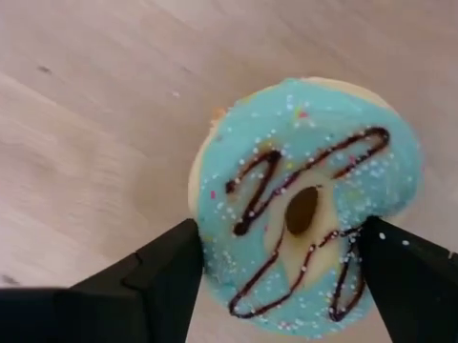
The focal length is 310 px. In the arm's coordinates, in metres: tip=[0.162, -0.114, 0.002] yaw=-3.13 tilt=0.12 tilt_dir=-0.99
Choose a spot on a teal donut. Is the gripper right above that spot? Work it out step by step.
Teal donut: at (306, 199)
Going straight down, the gripper lands at: (281, 226)
Error right in the picture ~ 0.007 m
Error up in the picture ~ 0.015 m
Picture right, in the arm's axes = (cos(yaw), sin(yaw)) = (cos(-3.13), sin(-3.13)) = (-1.000, -0.012)
Picture up, in the arm's axes = (-sin(yaw), cos(yaw)) = (0.012, -1.000)
Move = error right * picture right + error up * picture up = 0.007 * (-1.000, -0.012) + 0.015 * (0.012, -1.000) = (-0.007, -0.015) m
Goal = tip + move = (0.162, -0.114) + (-0.007, -0.015) = (0.155, -0.129) m
Distance to move = sqrt((-0.007)**2 + (-0.015)**2) = 0.017 m
Lined up (within 0.02 m)? 0.017 < 0.02, so yes
